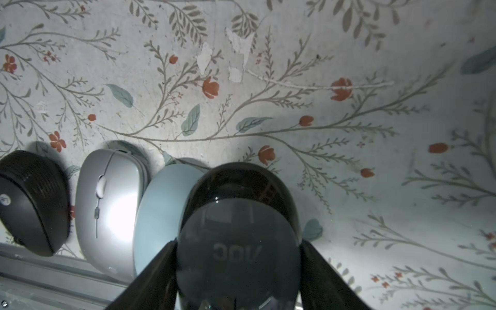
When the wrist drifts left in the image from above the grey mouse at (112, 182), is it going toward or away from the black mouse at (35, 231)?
toward
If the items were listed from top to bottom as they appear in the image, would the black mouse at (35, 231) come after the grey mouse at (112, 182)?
yes
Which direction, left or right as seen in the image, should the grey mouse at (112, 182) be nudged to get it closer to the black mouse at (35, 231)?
left
